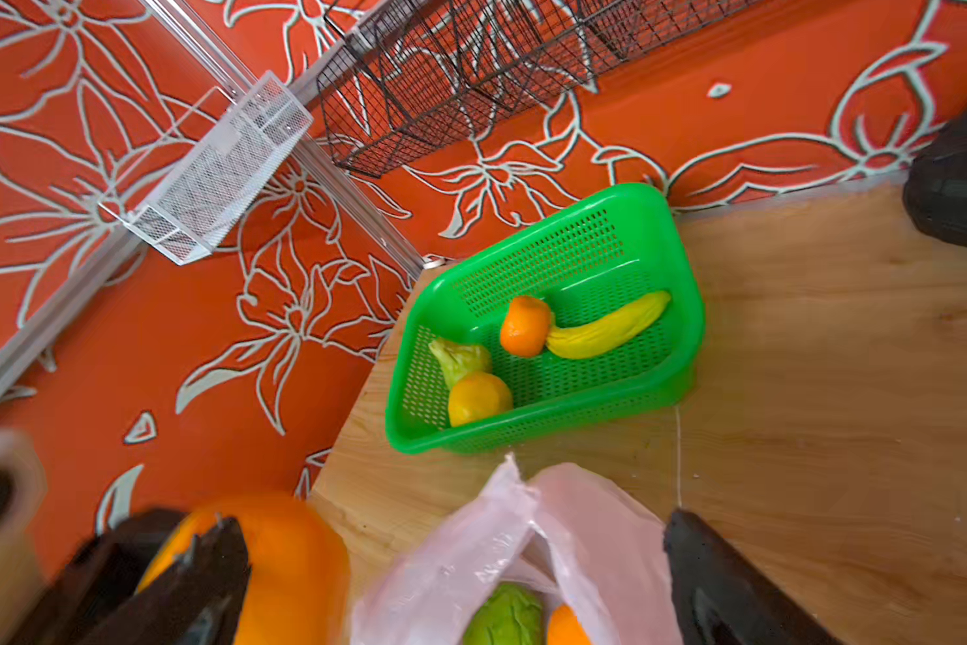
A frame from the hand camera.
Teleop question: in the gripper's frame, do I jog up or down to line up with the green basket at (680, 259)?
down
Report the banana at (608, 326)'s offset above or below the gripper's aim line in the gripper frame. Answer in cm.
down 17.1
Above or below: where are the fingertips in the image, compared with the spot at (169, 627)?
Above.
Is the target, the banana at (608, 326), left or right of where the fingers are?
right
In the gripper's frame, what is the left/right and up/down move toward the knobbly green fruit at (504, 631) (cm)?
right 4.0 and down 30.3
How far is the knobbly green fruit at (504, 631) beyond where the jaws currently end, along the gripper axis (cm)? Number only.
13.5
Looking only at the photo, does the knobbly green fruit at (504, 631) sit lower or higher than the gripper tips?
Lower.
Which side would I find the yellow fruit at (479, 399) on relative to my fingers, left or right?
right
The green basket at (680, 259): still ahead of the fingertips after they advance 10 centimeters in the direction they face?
Yep.
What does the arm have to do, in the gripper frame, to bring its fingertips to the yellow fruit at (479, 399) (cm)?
right 2.9, down 24.3 and forward 32.5
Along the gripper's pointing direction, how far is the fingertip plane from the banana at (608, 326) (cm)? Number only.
35.6
